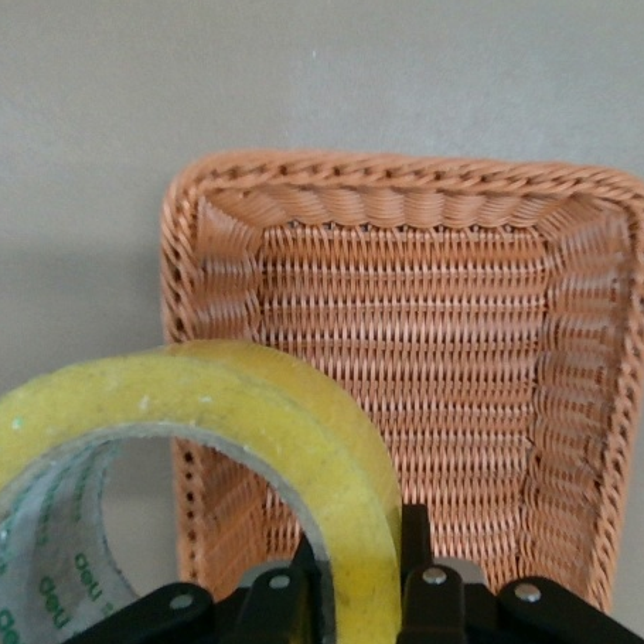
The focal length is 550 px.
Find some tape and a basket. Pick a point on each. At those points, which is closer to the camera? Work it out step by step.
Tape: pixel (36, 575), depth: about 13.5 cm
Basket: pixel (476, 297), depth: about 32.5 cm
Depths: 13.5 < 32.5
Closer to the camera: tape
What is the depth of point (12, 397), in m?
0.113
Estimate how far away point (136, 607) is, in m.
0.107
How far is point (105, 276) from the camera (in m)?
0.306
